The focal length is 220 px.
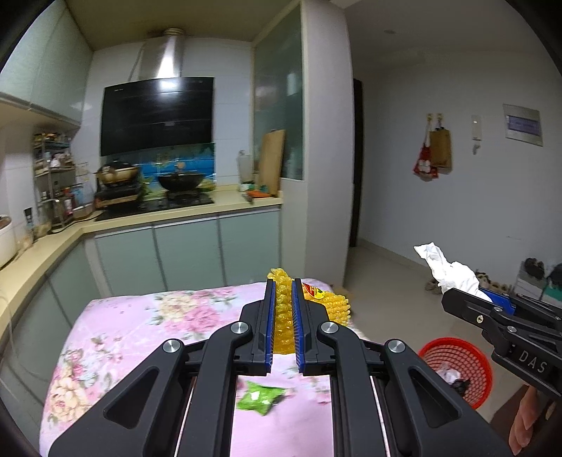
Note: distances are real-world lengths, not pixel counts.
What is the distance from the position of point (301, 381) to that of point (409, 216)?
211.1cm

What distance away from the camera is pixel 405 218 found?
197.0 cm

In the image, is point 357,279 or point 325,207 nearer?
point 325,207

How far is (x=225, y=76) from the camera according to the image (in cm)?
134.4

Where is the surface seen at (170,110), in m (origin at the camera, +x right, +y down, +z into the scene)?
(-0.759, -0.844, 1.173)

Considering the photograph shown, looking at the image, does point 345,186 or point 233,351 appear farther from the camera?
point 345,186

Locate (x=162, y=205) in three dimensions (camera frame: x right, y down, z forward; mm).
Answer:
(-686, -161, 1123)

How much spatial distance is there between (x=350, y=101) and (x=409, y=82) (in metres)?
1.290

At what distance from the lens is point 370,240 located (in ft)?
8.050

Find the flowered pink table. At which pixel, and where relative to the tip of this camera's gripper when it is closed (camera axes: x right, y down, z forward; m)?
(140, 316), offset (-0.320, 0.155, 0.262)

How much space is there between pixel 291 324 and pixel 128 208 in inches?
53.12

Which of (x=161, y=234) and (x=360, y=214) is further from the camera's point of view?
(x=360, y=214)

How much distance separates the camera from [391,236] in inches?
85.29

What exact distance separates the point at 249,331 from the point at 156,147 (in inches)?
65.34

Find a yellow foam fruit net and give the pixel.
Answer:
(332, 304)

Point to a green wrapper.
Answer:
(261,397)

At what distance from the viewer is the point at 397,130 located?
1804 millimetres

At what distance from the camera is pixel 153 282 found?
1.056 meters

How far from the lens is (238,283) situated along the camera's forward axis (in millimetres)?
1329

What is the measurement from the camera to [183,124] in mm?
1256
